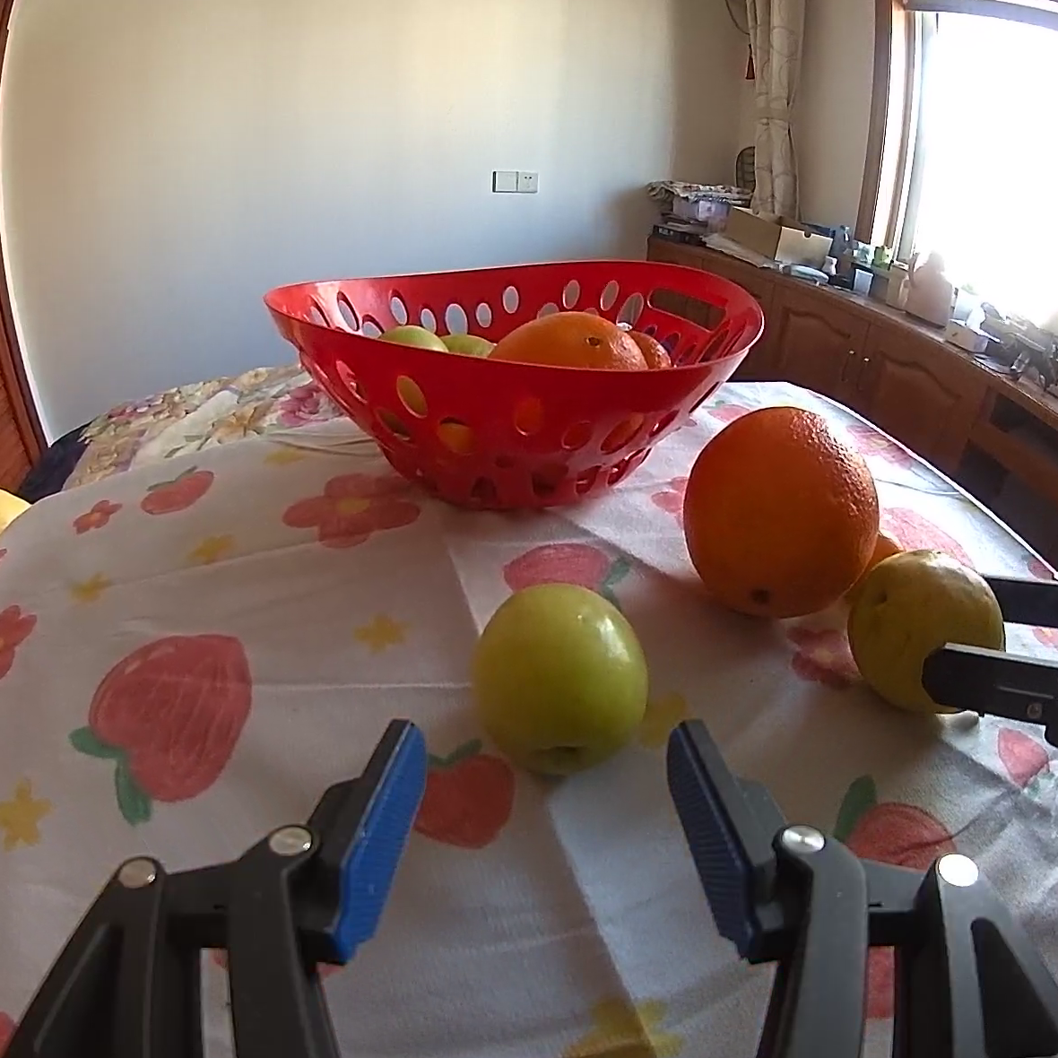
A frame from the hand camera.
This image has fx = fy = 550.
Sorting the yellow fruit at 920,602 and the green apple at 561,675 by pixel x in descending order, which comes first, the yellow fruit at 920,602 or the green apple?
the yellow fruit
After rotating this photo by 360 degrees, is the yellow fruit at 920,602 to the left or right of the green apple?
right
